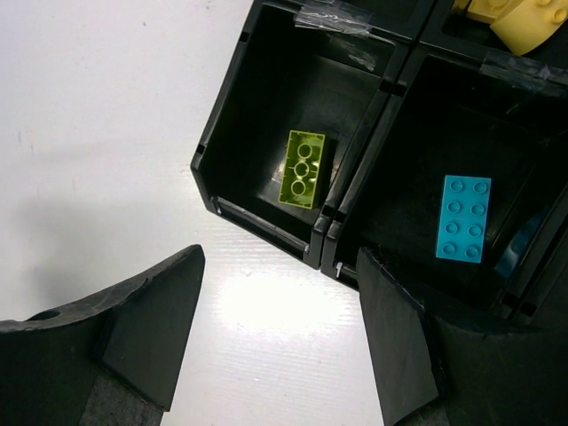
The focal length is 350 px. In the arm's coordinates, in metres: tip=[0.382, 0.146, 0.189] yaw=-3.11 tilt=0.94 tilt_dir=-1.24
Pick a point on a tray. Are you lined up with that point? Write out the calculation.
Tray: pixel (267, 98)
Where the gripper would land if lowered straight down: (335, 239)
Error right in the image ≈ -0.074 m
Error up in the image ≈ 0.117 m
Image right, in the arm's axes = (cos(yaw), sin(yaw)) = (cos(-3.11), sin(-3.11)) = (-1.000, -0.032)
Image up, in the arm's axes = (-sin(yaw), cos(yaw)) = (0.032, -1.000)
Move = error right × image right + error up × image up = -0.074 × (-1.000, -0.032) + 0.117 × (0.032, -1.000) = (0.078, -0.115) m
Target = tip + move = (0.382, 0.146) + (0.078, -0.115) = (0.460, 0.031) m
Length of the move = √(0.078² + (-0.115)²) = 0.139 m
Lined up (within 0.02 m)? 0.139 ≥ 0.02, so no
